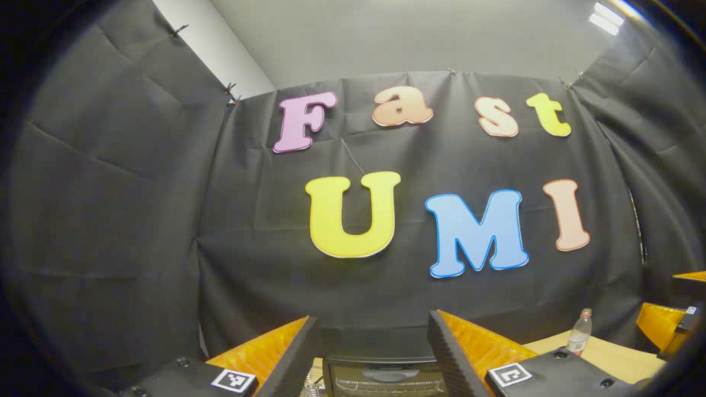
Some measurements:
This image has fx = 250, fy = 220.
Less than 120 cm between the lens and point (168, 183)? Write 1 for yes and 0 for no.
1
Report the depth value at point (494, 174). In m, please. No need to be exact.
0.81
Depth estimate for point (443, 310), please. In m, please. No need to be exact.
0.67
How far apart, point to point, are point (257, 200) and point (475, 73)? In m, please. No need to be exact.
1.34
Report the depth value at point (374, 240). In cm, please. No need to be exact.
79
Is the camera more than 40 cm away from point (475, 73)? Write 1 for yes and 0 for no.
1
